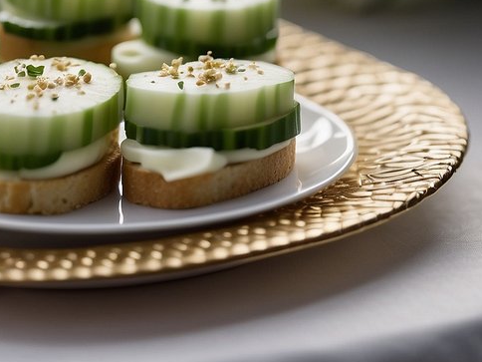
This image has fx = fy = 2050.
- Measure how far the bread round at 205,183 and the cucumber slice at 222,135 are from each other. Report lengths in inches.
- 0.5 inches
- How long is it, the bread round at 205,183 in inches?
- 1.9 inches
- how long the cucumber slice at 222,135 in real life
Report lengths in inches.
- 1.8 inches
